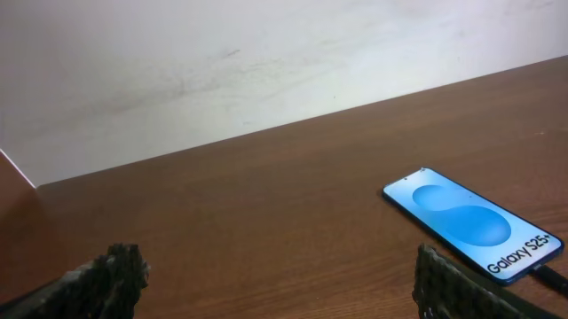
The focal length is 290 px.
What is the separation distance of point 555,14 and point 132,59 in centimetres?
82.0

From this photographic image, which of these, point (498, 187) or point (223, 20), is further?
point (223, 20)

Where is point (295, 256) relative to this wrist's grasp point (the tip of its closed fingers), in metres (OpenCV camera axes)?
(0.012, 0.071, 0.217)

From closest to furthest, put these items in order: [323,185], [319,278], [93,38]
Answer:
1. [319,278]
2. [323,185]
3. [93,38]

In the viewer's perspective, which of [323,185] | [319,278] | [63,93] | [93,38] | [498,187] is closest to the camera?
[319,278]

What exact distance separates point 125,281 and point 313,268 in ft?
0.768

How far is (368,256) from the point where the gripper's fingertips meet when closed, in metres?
0.222

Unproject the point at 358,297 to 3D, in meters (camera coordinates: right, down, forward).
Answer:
(0.066, 0.122, 0.256)

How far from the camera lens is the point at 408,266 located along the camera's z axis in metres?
0.270

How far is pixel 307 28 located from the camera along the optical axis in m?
0.537

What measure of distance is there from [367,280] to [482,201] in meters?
0.154

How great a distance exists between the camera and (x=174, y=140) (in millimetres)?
626

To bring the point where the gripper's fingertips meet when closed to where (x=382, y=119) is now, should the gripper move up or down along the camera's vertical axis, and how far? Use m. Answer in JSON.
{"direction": "up", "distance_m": 0.111}

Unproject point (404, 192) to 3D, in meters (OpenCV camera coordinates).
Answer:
(0.144, 0.039, 0.347)

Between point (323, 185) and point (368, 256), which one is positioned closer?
point (368, 256)

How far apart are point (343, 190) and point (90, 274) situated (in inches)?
13.51

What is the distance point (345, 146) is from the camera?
0.489 m

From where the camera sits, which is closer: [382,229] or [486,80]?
[382,229]

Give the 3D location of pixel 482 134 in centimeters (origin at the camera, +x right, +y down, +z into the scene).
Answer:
(29.5, -3.9, 42.6)

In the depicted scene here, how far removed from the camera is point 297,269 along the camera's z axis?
0.973 feet

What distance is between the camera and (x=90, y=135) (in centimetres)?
60.5

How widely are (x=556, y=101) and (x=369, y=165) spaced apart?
12.88 inches

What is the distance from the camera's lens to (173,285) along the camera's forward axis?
31.4 centimetres

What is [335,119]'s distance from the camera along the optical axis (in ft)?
1.936

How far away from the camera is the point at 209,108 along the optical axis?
0.597 metres

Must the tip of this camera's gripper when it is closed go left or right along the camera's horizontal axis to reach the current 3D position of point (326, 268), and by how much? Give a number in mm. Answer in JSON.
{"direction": "right", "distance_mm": 43}

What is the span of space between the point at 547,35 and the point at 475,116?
0.981 ft
